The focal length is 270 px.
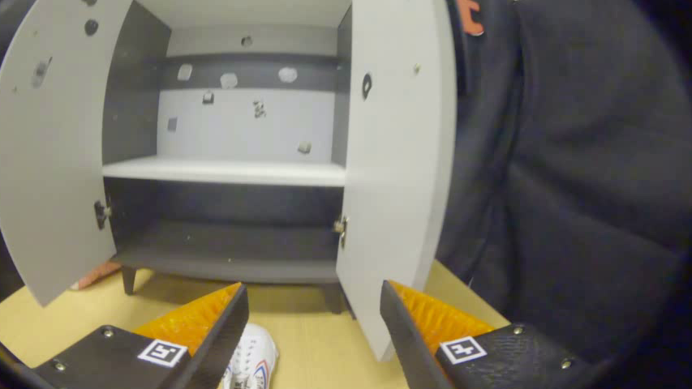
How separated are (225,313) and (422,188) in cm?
17.3

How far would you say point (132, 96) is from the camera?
0.408m

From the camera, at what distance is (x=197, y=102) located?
1.924 ft

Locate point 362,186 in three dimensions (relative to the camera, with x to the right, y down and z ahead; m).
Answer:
(0.022, -0.012, 0.354)

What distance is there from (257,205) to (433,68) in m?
0.603

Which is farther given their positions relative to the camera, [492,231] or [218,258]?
[492,231]

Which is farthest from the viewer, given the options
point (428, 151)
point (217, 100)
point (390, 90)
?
point (217, 100)

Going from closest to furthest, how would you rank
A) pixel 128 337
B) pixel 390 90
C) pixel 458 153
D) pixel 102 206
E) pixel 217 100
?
pixel 128 337, pixel 390 90, pixel 102 206, pixel 217 100, pixel 458 153

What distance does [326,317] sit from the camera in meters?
0.492

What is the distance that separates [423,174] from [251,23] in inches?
27.65

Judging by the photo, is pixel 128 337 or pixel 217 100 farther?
pixel 217 100

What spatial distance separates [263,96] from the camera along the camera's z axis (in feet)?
2.066

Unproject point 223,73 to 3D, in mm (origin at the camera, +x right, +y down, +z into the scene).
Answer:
(-328, -377, 579)

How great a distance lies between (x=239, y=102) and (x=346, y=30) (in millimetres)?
358

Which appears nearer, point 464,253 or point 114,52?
point 114,52

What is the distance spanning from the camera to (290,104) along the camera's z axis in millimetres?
654

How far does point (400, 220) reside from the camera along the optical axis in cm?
24.4

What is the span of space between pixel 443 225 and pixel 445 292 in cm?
41.4

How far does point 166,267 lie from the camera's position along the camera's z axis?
1.262 ft

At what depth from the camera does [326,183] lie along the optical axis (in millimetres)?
441

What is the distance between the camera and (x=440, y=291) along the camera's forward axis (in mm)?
620

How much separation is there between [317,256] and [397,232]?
0.302 m

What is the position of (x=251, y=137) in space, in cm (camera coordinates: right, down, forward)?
(-25.5, -17.7, 65.8)
